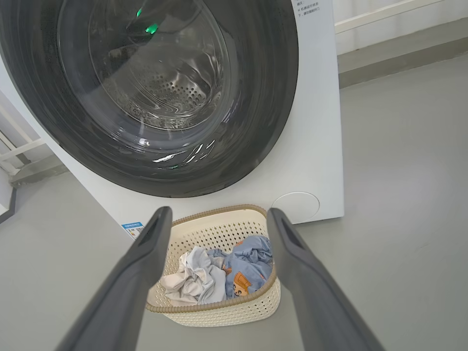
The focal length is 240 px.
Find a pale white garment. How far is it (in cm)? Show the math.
Pixel: (193, 285)
Edge pixels: (170, 299), (218, 267)
Size in pixels = √((218 - 170)² + (299 - 267)²) = 58 px
Actual size ≈ 12.2 cm
Distance = focal length · actual size / size in pixels = 240 · 12.2 / 58 = 50.5 cm
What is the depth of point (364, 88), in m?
0.99
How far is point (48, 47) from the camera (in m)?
0.38
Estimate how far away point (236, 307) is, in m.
0.38
